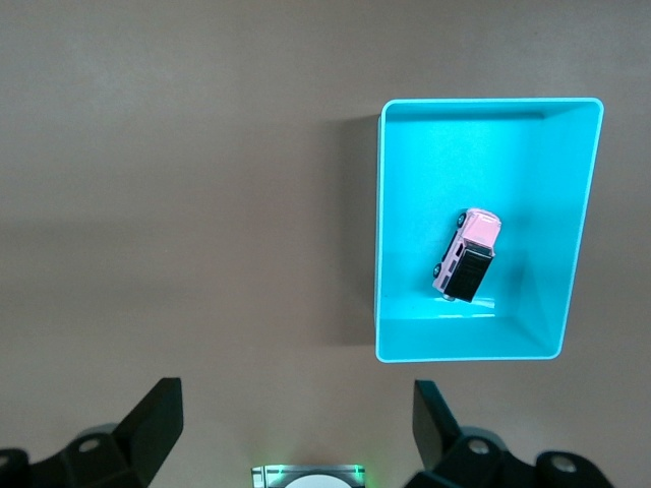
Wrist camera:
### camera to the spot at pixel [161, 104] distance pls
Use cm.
Looks like 49.3 centimeters.

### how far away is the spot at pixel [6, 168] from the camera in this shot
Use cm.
About 51.3 centimeters from the camera.

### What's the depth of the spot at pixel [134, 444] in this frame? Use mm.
I'd say 114 millimeters.

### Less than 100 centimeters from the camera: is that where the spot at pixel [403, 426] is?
yes

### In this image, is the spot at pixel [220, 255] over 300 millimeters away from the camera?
yes

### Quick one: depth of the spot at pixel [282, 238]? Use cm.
Somewhere near 53.9 centimeters.

